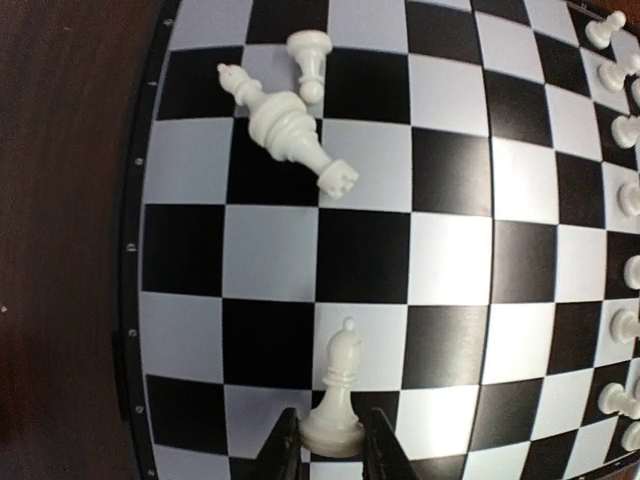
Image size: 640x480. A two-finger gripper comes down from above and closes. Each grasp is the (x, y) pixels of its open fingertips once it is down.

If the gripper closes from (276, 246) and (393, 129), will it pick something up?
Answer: Yes

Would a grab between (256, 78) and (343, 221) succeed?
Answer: No

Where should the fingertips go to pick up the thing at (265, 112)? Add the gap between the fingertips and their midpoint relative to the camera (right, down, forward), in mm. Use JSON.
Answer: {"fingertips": [[231, 168], [319, 87]], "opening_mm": 41, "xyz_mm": [-18, -41, 106]}

